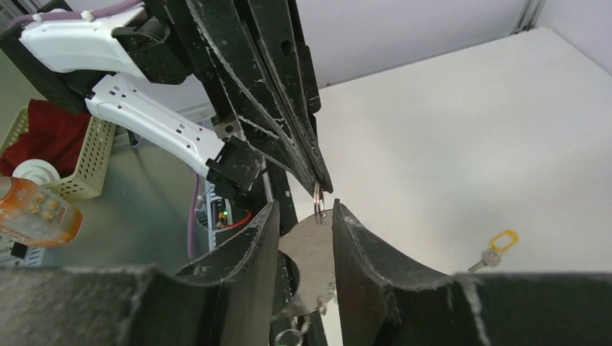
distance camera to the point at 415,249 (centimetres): 50
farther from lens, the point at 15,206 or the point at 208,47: point at 15,206
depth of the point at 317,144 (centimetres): 17
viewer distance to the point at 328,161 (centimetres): 63
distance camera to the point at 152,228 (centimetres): 60
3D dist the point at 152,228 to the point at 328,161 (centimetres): 37
